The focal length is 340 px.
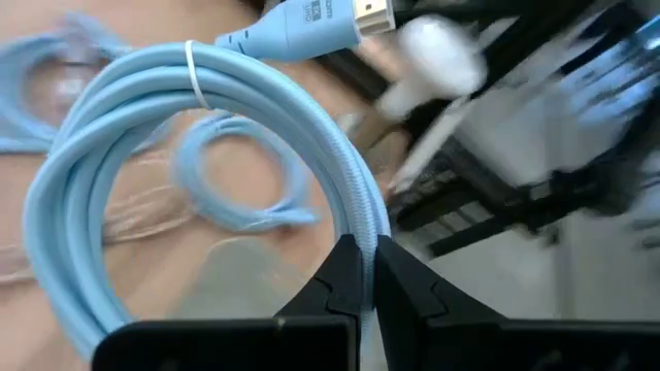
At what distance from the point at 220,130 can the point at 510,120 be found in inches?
118.32

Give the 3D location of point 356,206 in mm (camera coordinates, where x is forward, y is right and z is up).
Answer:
(98, 7, -5)

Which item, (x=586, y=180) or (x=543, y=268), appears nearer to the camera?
(x=586, y=180)

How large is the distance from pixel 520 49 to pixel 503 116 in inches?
106.54

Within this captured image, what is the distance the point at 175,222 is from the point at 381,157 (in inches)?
10.55

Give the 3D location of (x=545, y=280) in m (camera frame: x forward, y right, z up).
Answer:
(2.023, 1.298, -0.562)

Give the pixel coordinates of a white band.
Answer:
(191, 71)

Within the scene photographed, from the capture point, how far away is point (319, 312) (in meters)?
0.060

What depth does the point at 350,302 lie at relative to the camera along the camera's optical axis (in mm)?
64

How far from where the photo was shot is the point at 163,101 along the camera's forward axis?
103 mm

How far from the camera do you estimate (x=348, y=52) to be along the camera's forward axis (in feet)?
1.694

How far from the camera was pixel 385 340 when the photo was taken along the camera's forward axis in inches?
3.33

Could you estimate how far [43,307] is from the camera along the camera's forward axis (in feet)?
0.729

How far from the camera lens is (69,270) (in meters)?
0.116

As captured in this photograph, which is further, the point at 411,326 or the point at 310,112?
the point at 310,112

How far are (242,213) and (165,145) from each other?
10.1 centimetres

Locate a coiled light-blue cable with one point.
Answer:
(206, 134)

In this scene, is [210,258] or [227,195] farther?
[227,195]

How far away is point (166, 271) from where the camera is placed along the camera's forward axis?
0.887 ft
